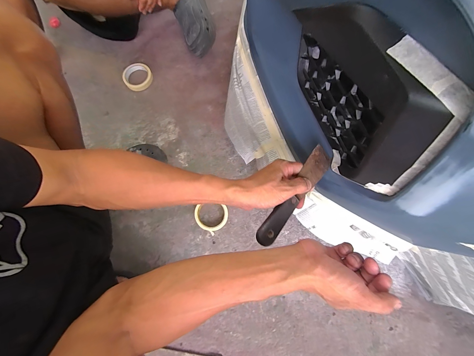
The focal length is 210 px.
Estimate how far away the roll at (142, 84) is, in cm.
71.9
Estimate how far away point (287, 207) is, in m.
0.347
